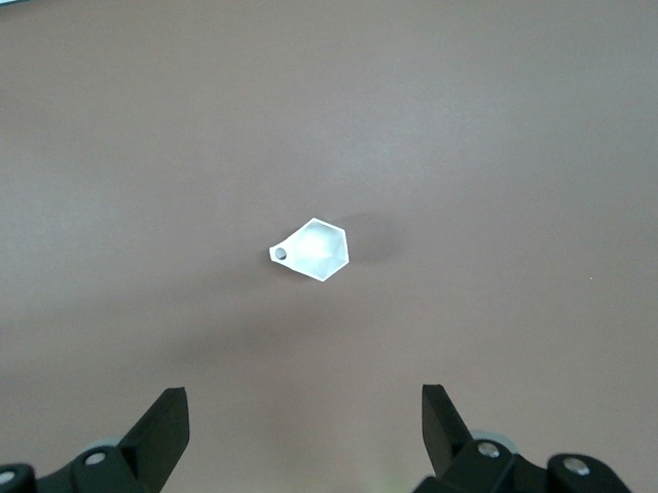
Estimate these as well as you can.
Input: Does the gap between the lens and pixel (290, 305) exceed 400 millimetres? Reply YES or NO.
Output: YES
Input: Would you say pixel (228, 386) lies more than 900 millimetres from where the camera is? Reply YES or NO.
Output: NO
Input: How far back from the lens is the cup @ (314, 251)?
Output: about 621 millimetres
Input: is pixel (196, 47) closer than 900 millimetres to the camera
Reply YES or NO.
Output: YES
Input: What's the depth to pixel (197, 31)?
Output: about 592 millimetres
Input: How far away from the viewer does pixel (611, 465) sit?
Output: about 674 millimetres
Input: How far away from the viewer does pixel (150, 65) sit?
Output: about 601 millimetres
